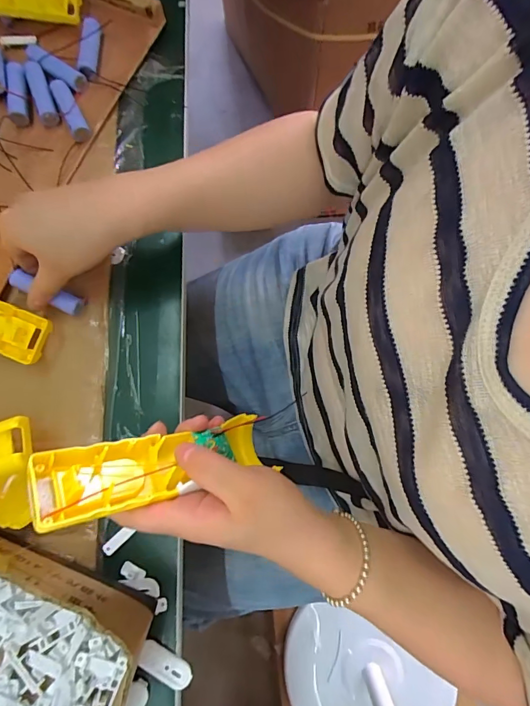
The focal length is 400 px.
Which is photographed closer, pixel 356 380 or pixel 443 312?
pixel 443 312

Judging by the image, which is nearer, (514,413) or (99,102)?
(514,413)

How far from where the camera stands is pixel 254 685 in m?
0.952

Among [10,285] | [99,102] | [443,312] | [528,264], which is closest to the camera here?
[528,264]

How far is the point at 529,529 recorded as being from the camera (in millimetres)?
190

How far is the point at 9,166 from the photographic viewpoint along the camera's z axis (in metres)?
0.390

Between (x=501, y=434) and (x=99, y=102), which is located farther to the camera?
(x=99, y=102)

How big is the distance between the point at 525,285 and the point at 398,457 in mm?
124

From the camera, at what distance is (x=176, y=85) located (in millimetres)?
438

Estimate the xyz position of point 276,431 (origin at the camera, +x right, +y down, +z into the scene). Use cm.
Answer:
(1.4, 9.3, 47.4)

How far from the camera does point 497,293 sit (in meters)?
0.188

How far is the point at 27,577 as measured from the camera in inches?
10.78

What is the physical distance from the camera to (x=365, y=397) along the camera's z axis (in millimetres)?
271

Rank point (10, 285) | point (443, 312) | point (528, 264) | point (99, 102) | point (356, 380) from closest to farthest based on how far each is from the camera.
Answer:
point (528, 264)
point (443, 312)
point (356, 380)
point (10, 285)
point (99, 102)

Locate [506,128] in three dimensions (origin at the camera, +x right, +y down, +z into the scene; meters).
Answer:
(0.111, -0.104, 0.178)

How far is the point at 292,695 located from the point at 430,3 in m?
1.155

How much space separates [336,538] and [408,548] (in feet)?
0.254

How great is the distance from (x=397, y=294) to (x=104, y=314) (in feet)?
0.903

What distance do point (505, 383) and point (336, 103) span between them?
0.835ft

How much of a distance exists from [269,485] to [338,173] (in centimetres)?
25.6

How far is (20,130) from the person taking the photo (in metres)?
0.392

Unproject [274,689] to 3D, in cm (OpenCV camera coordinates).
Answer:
(2.4, 79.1, 96.4)

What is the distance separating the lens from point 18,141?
0.390 m
